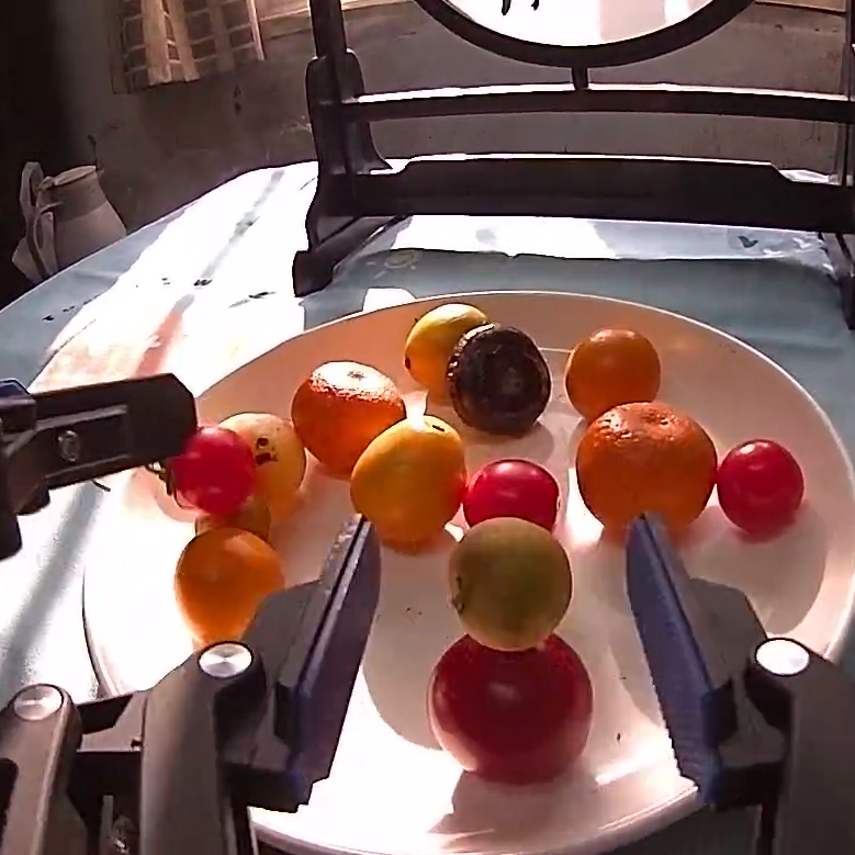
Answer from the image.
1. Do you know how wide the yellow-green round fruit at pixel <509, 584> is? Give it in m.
0.025 meters
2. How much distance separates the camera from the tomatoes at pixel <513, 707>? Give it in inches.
5.2 inches
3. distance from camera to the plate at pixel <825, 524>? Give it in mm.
184 millimeters
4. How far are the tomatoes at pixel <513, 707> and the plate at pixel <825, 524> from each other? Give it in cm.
11.1 centimeters
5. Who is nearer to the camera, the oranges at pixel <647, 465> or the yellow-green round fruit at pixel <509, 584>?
the yellow-green round fruit
